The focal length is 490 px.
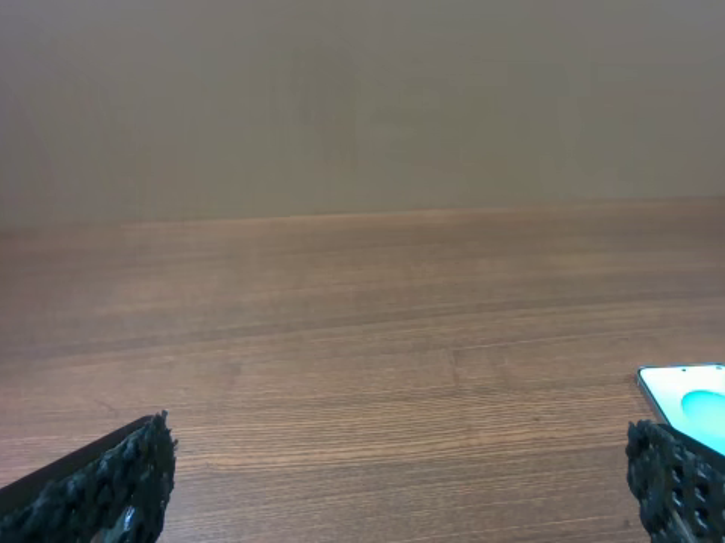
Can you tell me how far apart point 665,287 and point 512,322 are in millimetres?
165

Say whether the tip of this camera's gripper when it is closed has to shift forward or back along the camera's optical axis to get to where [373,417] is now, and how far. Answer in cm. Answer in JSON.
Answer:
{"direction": "forward", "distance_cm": 23.4}

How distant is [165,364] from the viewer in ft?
1.290

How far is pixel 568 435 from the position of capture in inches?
11.86

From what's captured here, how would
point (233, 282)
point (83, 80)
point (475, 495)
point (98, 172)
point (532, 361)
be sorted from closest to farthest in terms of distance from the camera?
point (475, 495)
point (532, 361)
point (233, 282)
point (83, 80)
point (98, 172)

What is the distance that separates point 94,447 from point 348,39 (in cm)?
53.0

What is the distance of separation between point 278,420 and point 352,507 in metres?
0.085

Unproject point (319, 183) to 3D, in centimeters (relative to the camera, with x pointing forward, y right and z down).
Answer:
(61.3, -5.1, -10.9)

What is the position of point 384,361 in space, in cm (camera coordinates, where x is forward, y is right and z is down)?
(37.8, 1.8, 6.9)

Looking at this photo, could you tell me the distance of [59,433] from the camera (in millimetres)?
339

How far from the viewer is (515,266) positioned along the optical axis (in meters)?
0.493

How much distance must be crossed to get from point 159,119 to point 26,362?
0.298 meters

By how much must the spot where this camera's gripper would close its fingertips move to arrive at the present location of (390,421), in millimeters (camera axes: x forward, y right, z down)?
(230, 11, 66)

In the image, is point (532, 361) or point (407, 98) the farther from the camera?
point (407, 98)

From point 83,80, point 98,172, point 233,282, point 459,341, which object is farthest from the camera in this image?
point 98,172

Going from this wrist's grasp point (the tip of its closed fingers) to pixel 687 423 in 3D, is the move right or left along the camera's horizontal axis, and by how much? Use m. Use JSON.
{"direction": "right", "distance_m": 0.201}

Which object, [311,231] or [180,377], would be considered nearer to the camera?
[180,377]

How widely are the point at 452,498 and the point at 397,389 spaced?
0.094 m

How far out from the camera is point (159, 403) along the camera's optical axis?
355mm

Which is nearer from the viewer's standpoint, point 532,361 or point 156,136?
point 532,361

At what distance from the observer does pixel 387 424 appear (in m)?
0.323

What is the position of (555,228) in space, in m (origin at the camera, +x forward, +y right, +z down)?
(0.561, 0.229, -0.051)

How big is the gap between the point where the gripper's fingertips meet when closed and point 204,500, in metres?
0.234

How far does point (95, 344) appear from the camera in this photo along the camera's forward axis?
421 mm

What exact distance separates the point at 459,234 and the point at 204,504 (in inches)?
15.21

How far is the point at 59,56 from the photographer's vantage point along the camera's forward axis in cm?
54.6

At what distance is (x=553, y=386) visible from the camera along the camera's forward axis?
339 millimetres
